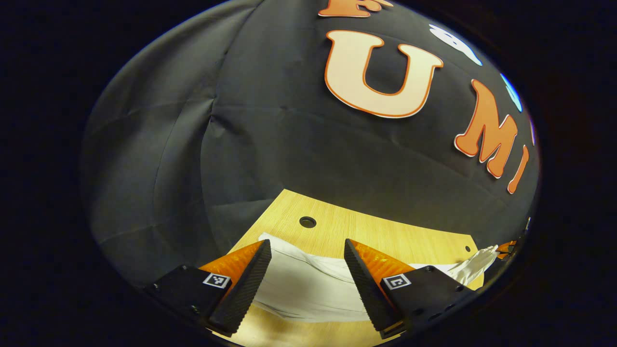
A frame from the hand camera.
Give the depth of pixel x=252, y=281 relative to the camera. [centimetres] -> Approximately 8.5 cm
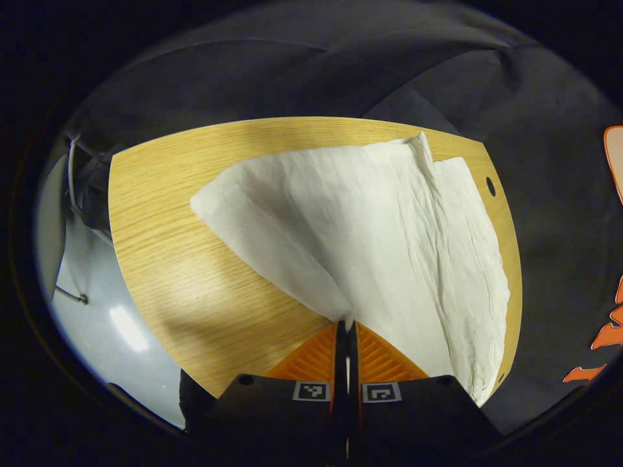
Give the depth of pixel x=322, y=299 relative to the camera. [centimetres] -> Approximately 14.3 cm
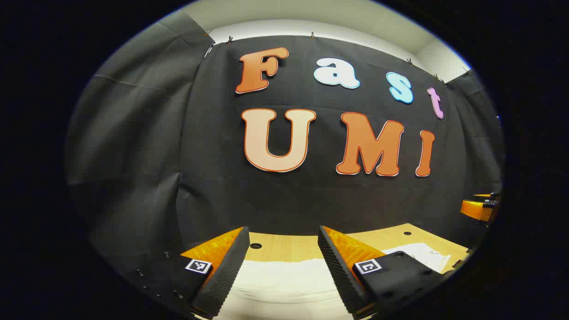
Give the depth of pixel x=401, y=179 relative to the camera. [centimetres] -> Approximately 61.0 cm
